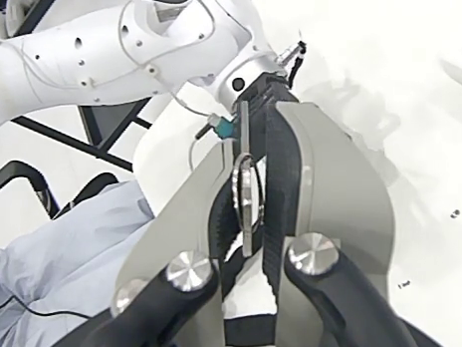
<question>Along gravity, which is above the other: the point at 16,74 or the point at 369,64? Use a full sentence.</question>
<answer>The one that's higher is the point at 16,74.</answer>
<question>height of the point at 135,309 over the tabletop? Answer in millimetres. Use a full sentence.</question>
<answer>The point at 135,309 is 400 millimeters above the tabletop.</answer>
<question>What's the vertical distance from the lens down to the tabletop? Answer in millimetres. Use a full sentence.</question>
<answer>The camera is 453 millimeters above the tabletop.</answer>
